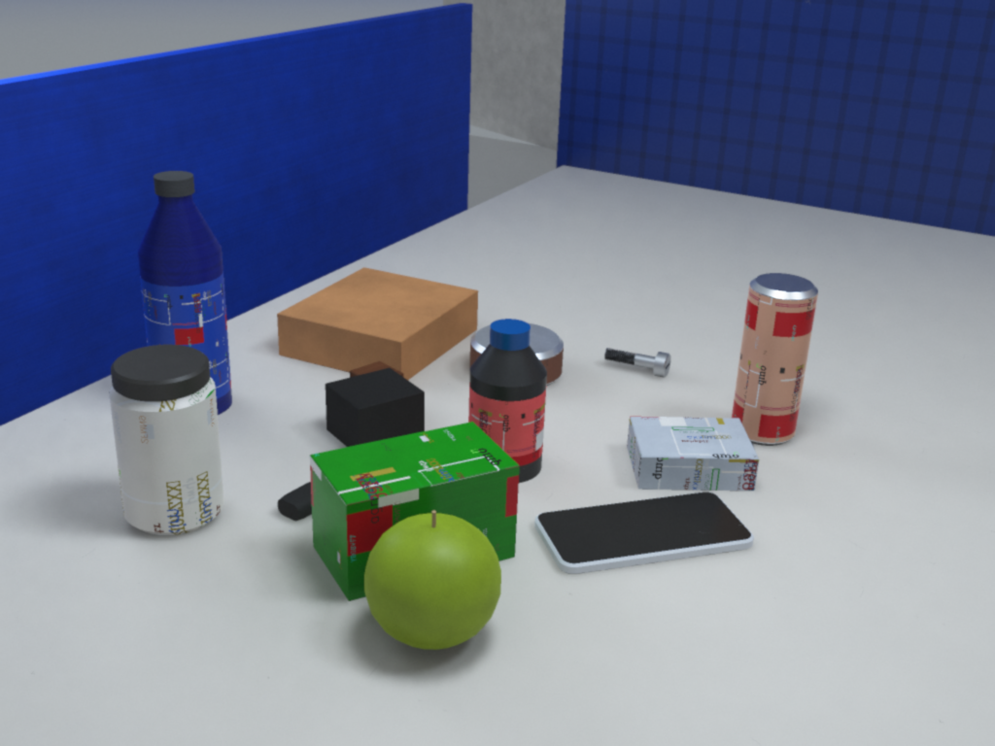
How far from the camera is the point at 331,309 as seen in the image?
104.5cm

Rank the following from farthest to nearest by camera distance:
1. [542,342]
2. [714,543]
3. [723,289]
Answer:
1. [723,289]
2. [542,342]
3. [714,543]

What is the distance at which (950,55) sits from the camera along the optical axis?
142.7 cm

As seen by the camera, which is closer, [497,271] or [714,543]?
[714,543]

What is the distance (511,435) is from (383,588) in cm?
22.1

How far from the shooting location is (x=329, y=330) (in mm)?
1012

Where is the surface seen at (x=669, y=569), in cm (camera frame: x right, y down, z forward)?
(11.5, 13.2, 75.3)

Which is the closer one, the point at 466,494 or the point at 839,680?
the point at 839,680

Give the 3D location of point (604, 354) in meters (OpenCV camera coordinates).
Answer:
(0.100, -0.018, 1.047)

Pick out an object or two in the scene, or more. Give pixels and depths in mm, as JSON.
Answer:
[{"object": "box", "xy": [378, 322], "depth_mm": 1019}]

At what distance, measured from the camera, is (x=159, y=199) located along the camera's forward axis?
87.0 centimetres

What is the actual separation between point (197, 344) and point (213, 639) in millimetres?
302

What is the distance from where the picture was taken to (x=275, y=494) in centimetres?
82.3

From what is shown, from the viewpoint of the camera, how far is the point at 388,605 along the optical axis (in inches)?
25.03

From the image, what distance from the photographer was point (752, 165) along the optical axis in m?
1.602

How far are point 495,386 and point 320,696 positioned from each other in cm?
27.3

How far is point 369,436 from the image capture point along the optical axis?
34.47 inches

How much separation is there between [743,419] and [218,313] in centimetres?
43.6
